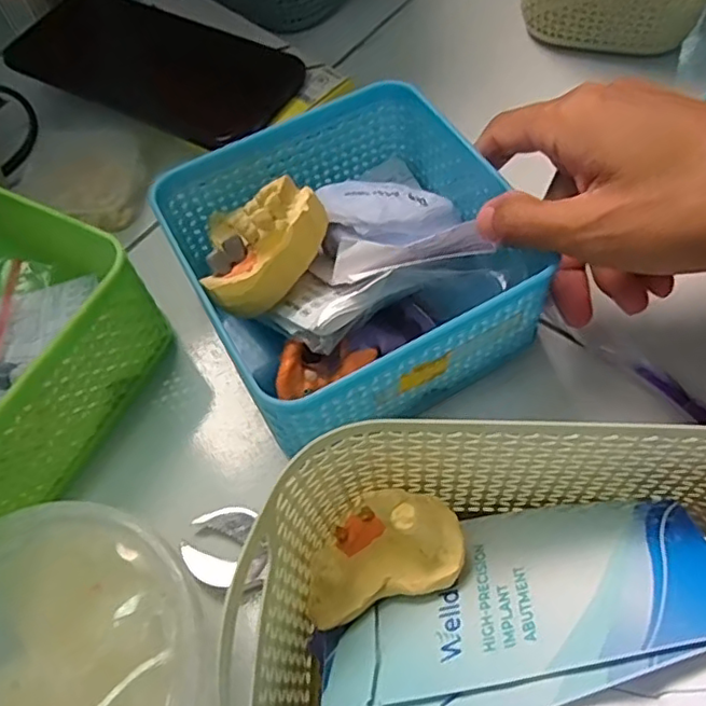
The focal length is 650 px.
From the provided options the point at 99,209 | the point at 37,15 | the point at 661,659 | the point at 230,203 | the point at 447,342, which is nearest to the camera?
the point at 661,659

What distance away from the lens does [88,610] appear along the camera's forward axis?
0.230 metres

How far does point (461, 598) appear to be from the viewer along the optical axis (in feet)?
0.654

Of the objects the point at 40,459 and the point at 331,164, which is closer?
the point at 40,459

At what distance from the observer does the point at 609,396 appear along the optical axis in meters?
0.285

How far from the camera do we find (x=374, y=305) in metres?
0.255

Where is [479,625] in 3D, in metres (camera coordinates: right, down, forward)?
(0.037, 0.080, 0.187)

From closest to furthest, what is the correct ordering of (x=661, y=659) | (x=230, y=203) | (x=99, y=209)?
(x=661, y=659) → (x=230, y=203) → (x=99, y=209)

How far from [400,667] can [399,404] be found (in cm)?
10.7

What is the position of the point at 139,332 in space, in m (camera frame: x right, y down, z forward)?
(-0.093, -0.009, 0.287)

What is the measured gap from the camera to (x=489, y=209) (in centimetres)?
26.0

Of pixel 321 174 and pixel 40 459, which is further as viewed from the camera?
pixel 321 174

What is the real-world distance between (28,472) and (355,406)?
0.428 feet

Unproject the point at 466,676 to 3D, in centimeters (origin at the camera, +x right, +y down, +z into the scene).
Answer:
(3.1, 8.8, 17.4)

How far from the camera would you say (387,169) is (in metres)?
0.334

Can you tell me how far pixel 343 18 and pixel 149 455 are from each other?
299mm

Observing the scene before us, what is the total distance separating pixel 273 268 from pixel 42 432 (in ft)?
0.364

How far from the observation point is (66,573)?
0.764 ft

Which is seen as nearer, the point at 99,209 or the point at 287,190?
the point at 287,190

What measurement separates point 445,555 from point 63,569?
13.5 centimetres

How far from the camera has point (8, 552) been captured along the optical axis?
0.767 ft

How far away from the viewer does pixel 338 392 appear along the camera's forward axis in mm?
234

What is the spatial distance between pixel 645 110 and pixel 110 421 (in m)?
0.247
